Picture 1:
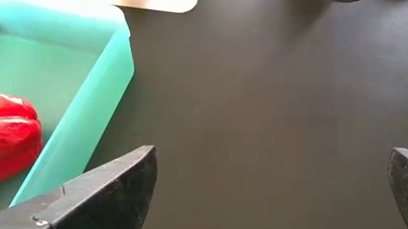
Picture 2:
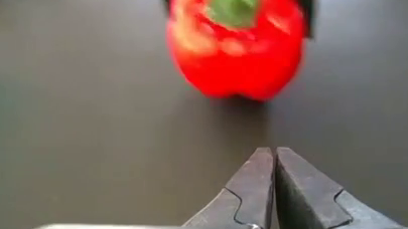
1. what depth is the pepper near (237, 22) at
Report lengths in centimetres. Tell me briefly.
Around 16.3cm.
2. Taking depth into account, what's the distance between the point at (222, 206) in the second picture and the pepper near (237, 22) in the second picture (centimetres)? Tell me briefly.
Roughly 11.8cm.
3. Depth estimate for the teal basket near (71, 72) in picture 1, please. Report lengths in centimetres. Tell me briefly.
The camera is 33.5cm from the teal basket near (71, 72) in picture 1.
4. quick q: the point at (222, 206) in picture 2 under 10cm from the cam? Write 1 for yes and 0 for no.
1
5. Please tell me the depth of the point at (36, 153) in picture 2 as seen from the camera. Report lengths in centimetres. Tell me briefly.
Approximately 22.8cm.
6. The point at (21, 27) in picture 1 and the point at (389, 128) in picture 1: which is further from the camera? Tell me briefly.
It's the point at (21, 27) in picture 1.
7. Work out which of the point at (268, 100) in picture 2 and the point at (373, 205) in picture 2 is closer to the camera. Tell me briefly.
It's the point at (373, 205) in picture 2.
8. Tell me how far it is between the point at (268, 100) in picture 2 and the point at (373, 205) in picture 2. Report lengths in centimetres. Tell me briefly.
9.1cm
